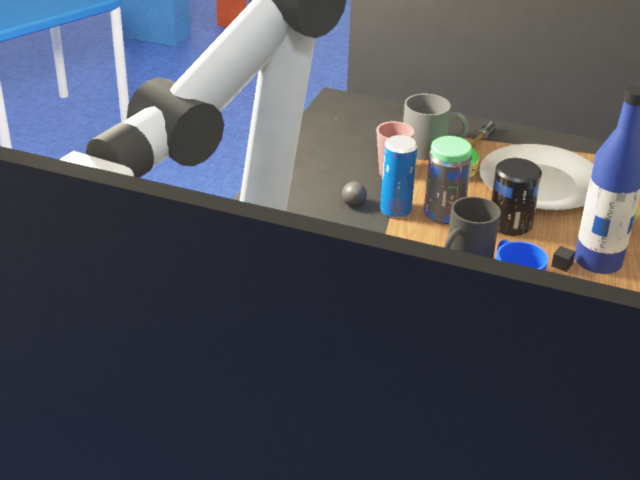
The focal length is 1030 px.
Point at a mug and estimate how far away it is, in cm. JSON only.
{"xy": [473, 232], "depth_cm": 154.4}
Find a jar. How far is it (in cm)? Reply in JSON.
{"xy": [446, 176], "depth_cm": 166.1}
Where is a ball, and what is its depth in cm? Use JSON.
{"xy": [354, 194], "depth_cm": 172.7}
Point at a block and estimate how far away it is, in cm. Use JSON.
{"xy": [563, 258], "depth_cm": 160.9}
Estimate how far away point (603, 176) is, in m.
1.529
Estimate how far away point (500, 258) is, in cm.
154.3
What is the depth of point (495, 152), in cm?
188.0
